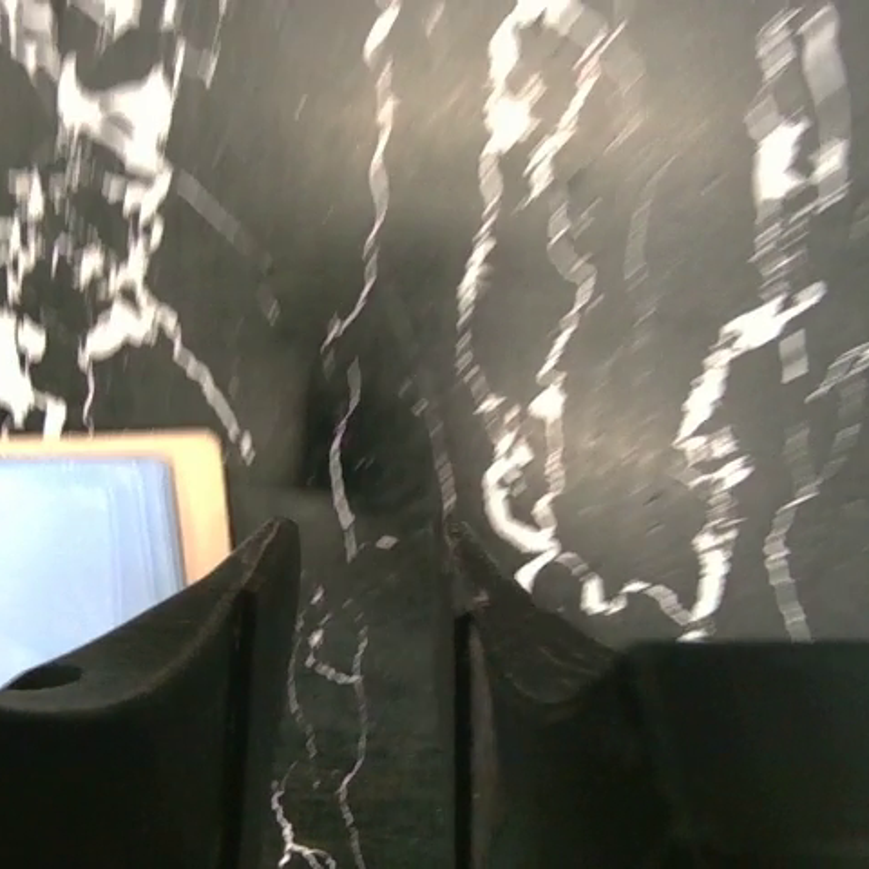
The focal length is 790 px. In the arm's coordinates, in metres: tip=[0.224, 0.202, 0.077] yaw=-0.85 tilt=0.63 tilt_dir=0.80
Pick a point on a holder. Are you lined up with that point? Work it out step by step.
Holder: at (201, 498)
Going straight down, the gripper lands at: (381, 452)
Offset right in the picture ≈ -0.048 m
Offset up in the picture ≈ -0.012 m
Picture right, in the arm's axes = (cos(yaw), sin(yaw)) = (cos(-0.85), sin(-0.85)) = (0.660, -0.751)
Picture up, in the arm's axes = (-sin(yaw), cos(yaw)) = (0.751, 0.660)
Move = offset right · picture right + offset up · picture up = -0.048 · (0.660, -0.751) + (-0.012) · (0.751, 0.660) = (-0.041, 0.028) m
Target = tip + move = (0.224, 0.202) + (-0.041, 0.028) = (0.183, 0.230) m
Length of the move = √((-0.041)² + 0.028²) = 0.050 m
Lined up (within 0.02 m)? 0.050 ≥ 0.02, so no
